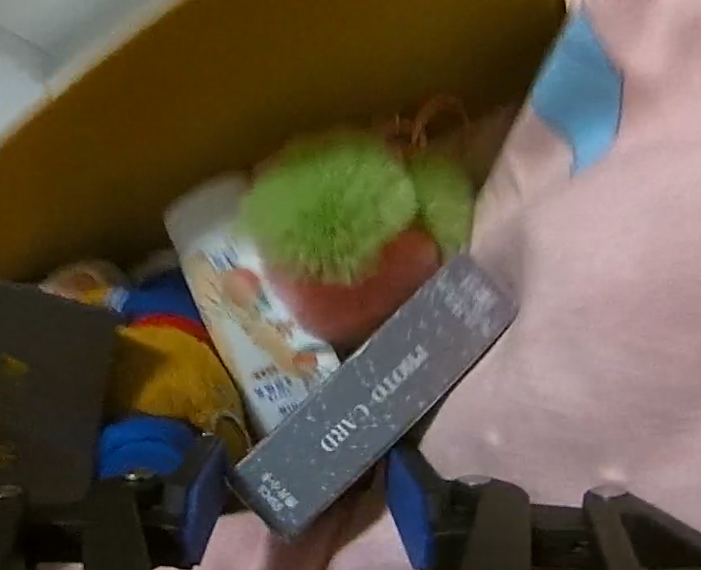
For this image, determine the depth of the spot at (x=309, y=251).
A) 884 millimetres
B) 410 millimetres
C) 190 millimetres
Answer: C
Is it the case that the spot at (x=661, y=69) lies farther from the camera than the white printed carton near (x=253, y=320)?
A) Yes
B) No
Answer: B
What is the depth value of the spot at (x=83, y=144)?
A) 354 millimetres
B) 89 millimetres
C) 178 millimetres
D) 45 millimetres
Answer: C
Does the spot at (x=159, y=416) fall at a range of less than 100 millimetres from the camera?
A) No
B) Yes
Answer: A
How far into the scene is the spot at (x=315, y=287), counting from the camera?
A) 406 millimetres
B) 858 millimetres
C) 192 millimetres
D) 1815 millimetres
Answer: C
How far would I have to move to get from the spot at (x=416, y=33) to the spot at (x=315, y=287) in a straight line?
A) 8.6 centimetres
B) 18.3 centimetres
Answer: A
